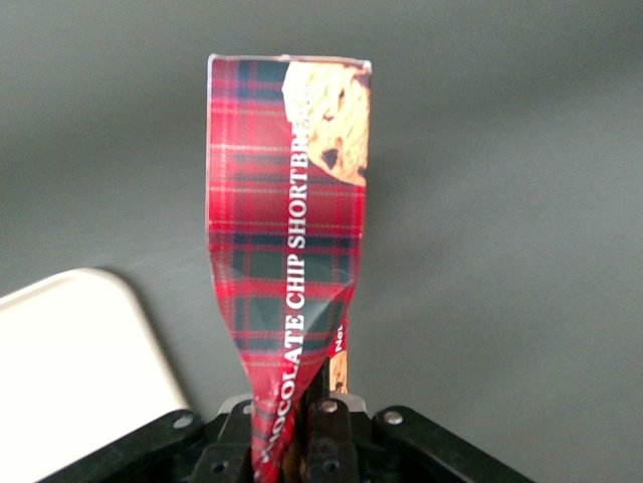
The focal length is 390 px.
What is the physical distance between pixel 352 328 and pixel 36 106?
0.251 m

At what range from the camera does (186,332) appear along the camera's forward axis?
254mm

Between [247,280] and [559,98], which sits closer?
[247,280]

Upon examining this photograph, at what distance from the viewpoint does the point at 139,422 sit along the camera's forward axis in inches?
9.71

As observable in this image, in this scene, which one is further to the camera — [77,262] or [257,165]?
[77,262]

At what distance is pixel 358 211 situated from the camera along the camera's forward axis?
0.332 feet

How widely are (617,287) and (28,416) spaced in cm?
40.8

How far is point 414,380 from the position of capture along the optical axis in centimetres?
26.7

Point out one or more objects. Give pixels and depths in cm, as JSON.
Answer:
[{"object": "cream tray", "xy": [79, 363], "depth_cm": 24.5}]

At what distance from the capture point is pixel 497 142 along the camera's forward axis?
27.9 centimetres

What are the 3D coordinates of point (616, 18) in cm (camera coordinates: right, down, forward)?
(21.8, -17.0, 29.1)

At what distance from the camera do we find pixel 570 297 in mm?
281

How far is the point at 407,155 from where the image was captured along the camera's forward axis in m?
0.272

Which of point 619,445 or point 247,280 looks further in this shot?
point 619,445

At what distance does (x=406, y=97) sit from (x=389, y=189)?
6.7 centimetres

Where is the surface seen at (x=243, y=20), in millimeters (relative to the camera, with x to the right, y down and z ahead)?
(-55, -154, 264)

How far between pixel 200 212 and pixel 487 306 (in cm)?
20.8

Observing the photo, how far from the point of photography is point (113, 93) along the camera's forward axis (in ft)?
0.834
